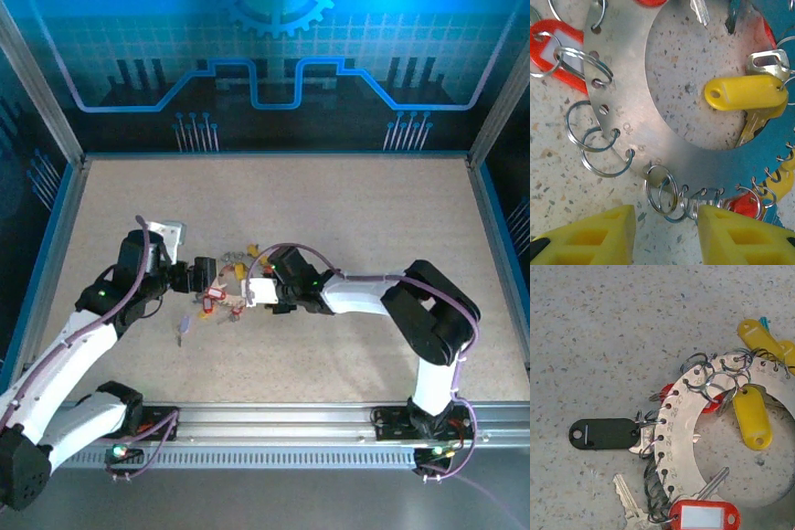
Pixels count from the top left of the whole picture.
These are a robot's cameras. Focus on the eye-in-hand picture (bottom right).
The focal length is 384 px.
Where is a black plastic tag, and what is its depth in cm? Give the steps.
Pixel: (603, 434)
Edge pixels: (569, 434), (639, 434)
Span in pixels = 639 − 569 = 70 px
Real span ≈ 4.9 cm
Depth = focal length × real span / span in pixels = 384 × 4.9 / 70 = 26.9 cm
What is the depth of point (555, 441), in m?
0.264
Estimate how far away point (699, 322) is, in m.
0.325
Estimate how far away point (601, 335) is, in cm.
30.2
